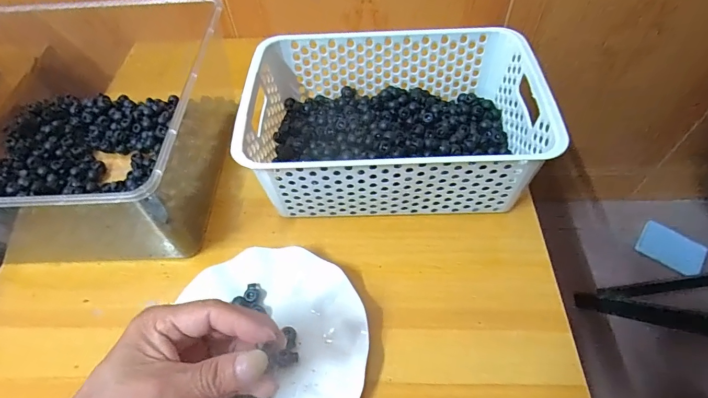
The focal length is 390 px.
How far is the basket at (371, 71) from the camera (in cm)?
45.3
